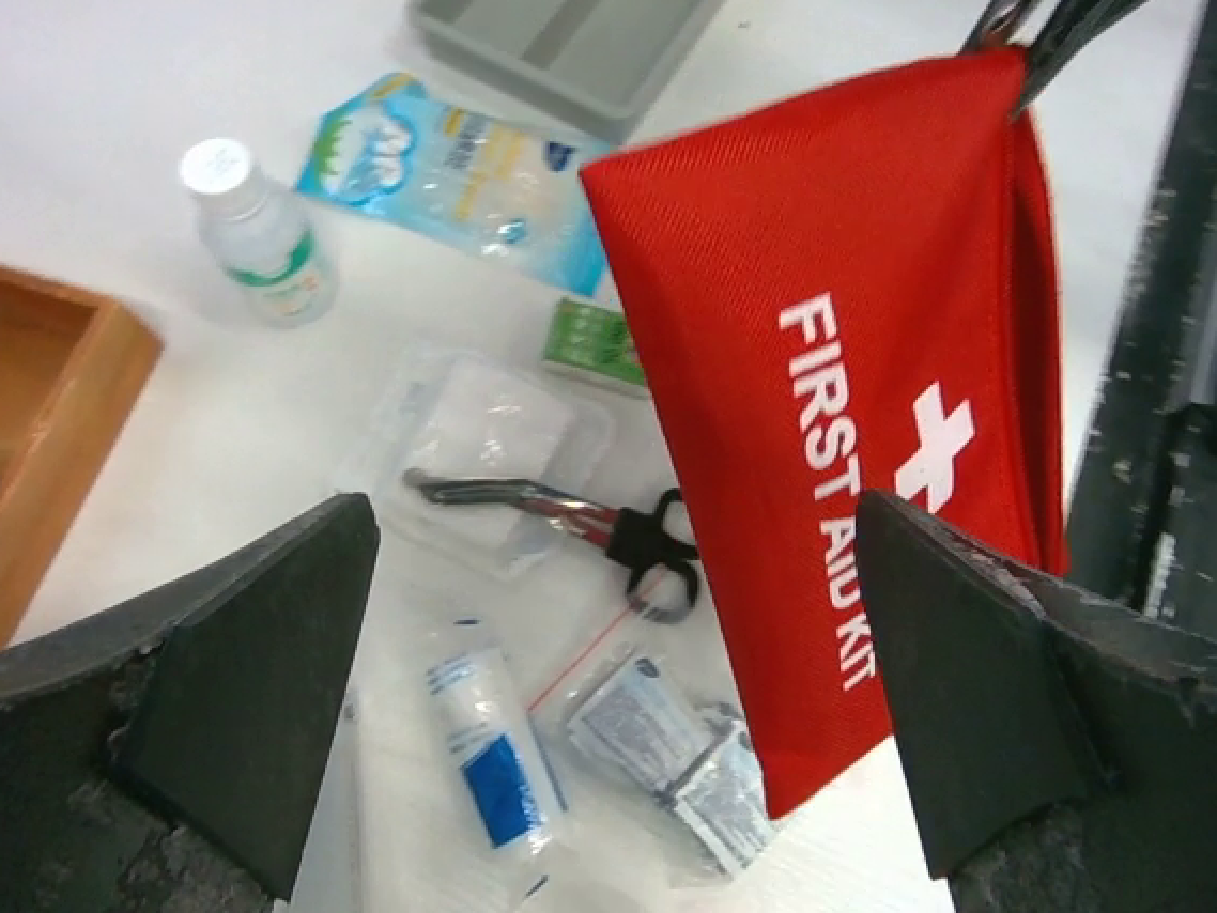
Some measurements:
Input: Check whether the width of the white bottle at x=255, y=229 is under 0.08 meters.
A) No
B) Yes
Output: B)
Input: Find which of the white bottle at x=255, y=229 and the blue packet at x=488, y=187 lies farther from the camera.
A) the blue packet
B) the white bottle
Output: A)
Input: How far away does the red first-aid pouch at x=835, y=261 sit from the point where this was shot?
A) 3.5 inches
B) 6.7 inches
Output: B)
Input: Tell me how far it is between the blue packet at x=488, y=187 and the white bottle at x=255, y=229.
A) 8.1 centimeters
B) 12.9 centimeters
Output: B)
